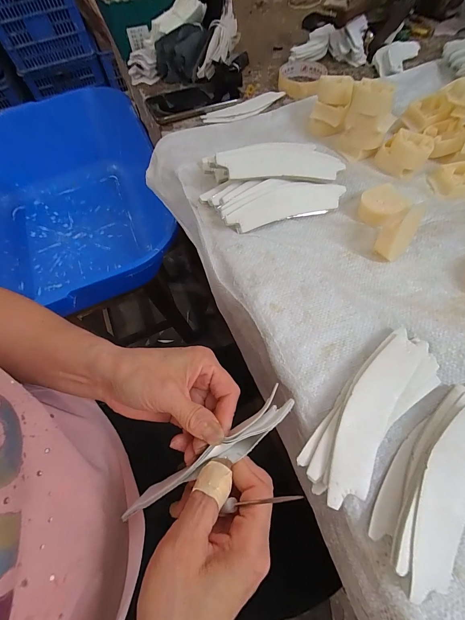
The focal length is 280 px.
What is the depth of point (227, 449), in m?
0.196
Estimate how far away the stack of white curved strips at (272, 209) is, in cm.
35.6
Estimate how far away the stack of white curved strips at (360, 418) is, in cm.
24.7
